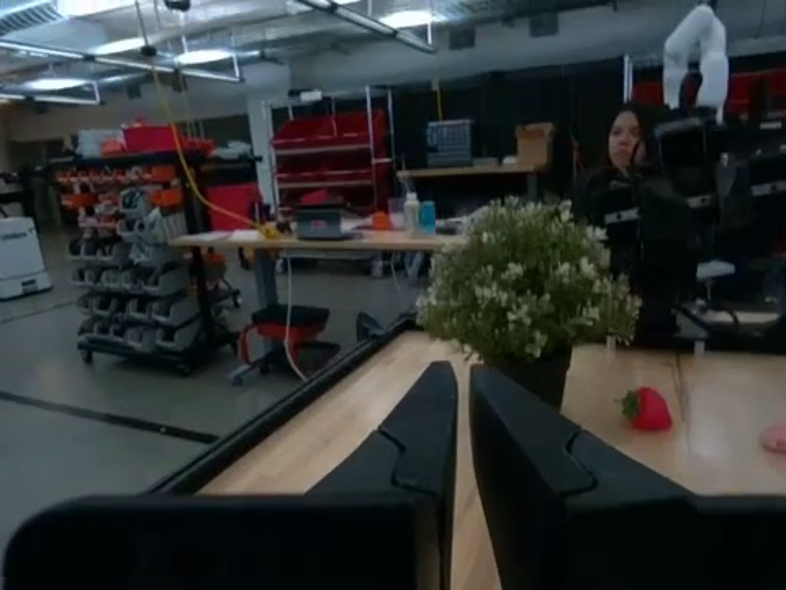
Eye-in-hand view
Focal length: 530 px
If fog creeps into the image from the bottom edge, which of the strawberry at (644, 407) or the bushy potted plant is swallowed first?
The strawberry
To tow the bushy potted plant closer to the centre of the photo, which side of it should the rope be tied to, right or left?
Left
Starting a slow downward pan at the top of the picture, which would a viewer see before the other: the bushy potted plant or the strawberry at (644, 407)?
The bushy potted plant
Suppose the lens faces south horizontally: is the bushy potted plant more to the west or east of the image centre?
West
